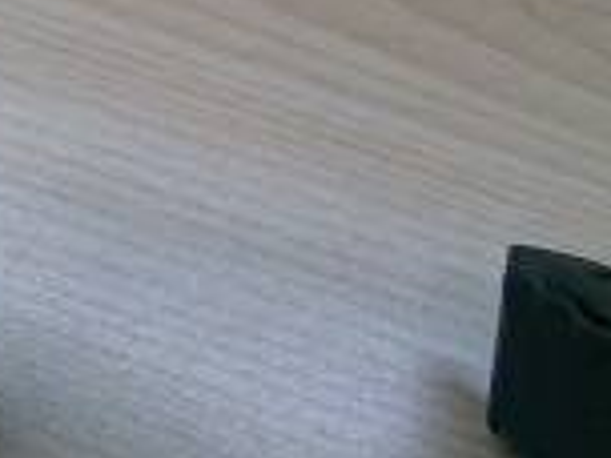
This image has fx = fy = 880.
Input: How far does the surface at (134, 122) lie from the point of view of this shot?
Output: 130 mm from the camera.
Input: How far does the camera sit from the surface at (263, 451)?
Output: Depth: 108 mm.
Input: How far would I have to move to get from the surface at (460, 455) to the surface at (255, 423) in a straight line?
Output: Roughly 25 mm in a straight line.
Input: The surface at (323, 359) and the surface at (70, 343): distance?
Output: Around 33 mm.
